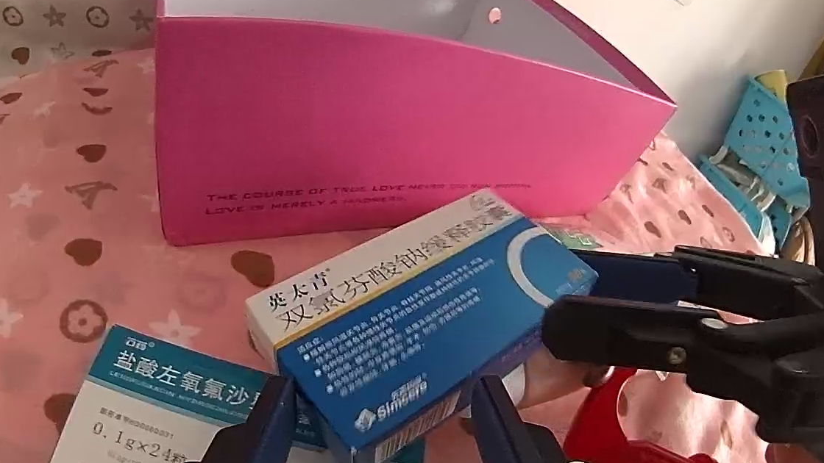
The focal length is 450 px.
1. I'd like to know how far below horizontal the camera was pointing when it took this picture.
41°
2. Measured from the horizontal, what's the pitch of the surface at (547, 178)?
87°
